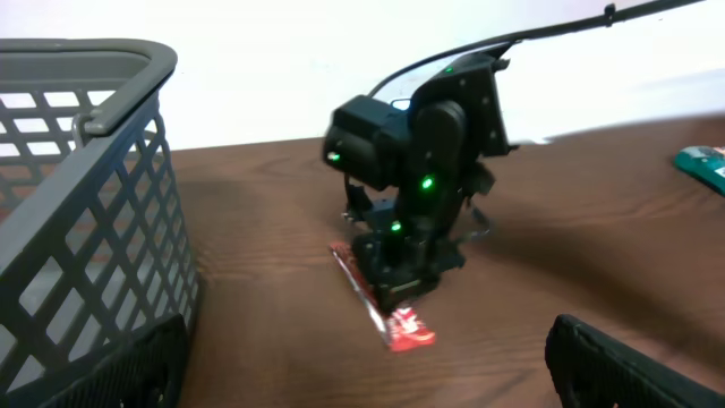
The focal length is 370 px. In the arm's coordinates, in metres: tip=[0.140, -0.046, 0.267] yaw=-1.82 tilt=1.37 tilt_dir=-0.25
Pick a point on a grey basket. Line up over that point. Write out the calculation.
Grey basket: pixel (99, 277)
Spot straight below the gripper: below the image
Offset right in the image ≈ -0.147 m
Offset up in the image ≈ 0.080 m
Image right, in the arm's axes = (cos(yaw), sin(yaw)) = (cos(-1.82), sin(-1.82)) = (-0.247, -0.969)
Image up, in the arm's axes = (-sin(yaw), cos(yaw)) = (0.969, -0.247)
Move = offset right × image right + offset up × image up = -0.147 × (-0.247, -0.969) + 0.080 × (0.969, -0.247) = (0.114, 0.123) m
Goal = tip + move = (0.140, -0.046) + (0.114, 0.123) = (0.254, 0.077) m
Distance to move = √(0.114² + 0.123²) = 0.168 m
Lined up before the move (within 0.02 m)? 0.168 ≥ 0.02, so no
